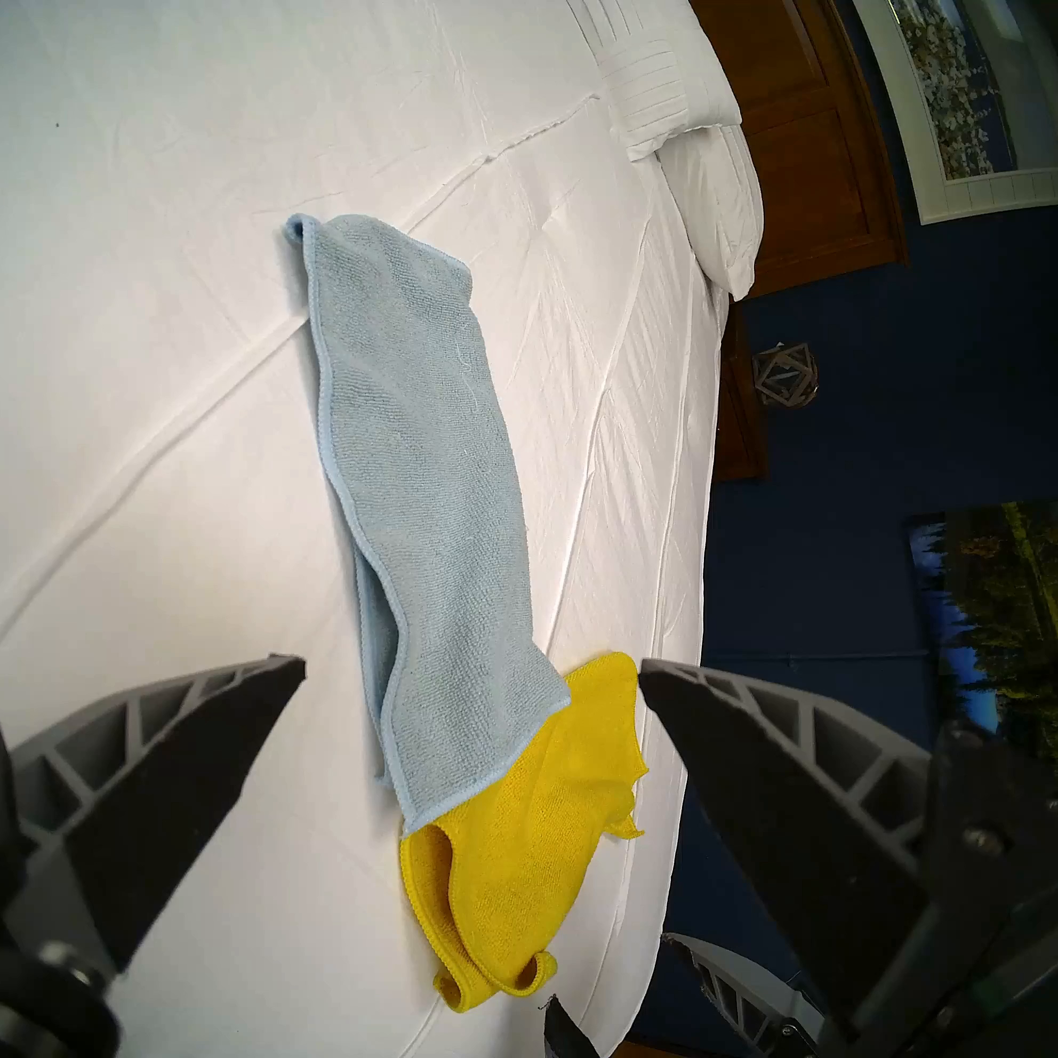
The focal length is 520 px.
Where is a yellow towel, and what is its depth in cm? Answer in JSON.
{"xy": [494, 872], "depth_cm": 24.6}
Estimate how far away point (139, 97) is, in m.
0.150
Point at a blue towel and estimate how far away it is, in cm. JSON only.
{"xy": [461, 688], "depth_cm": 23.9}
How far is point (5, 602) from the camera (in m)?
0.109
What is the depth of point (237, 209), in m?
0.185
